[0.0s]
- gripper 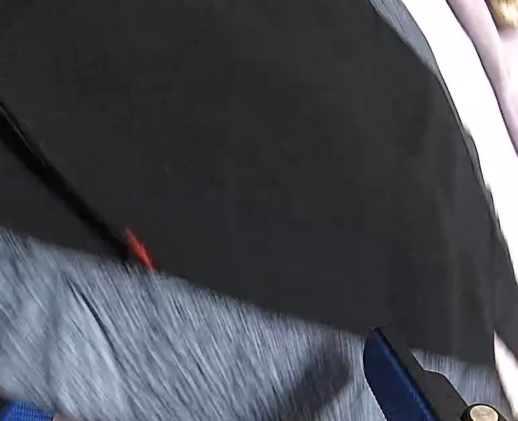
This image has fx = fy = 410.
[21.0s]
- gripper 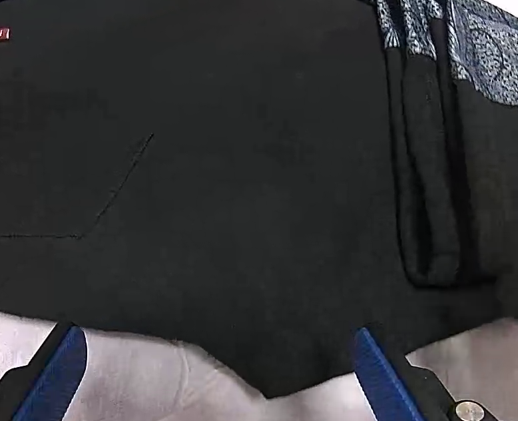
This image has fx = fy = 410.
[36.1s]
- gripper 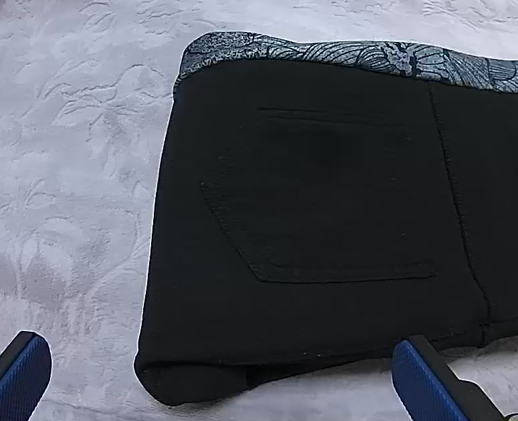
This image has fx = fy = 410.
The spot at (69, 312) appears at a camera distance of 0.234 m.
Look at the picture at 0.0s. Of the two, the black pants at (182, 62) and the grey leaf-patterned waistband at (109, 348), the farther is the black pants.
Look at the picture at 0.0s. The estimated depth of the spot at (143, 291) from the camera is 0.116 m.
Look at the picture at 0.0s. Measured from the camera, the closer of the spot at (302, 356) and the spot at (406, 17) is the spot at (302, 356).
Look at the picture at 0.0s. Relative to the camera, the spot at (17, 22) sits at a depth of 0.101 m.
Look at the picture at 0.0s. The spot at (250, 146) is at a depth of 0.159 m.
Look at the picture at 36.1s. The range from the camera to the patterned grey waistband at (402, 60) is 0.236 m.
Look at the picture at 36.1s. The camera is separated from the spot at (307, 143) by 0.217 m.
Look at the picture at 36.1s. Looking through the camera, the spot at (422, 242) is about 0.205 m away.
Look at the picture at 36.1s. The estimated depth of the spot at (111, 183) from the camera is 0.268 m.
